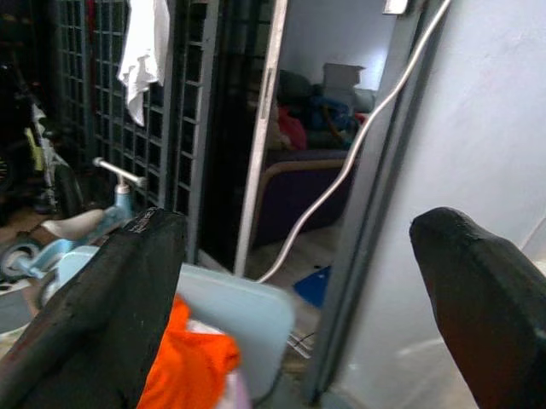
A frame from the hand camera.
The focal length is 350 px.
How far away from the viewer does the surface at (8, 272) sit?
48.0 in
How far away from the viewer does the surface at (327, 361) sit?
36.9 in
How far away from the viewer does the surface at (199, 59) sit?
46.3 in
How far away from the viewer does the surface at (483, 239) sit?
3.0 in
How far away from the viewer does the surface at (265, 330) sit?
19.3 in
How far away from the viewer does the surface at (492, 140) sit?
24.6 in
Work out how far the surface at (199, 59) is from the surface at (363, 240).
32.6 in
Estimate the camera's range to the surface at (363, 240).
32.0 in
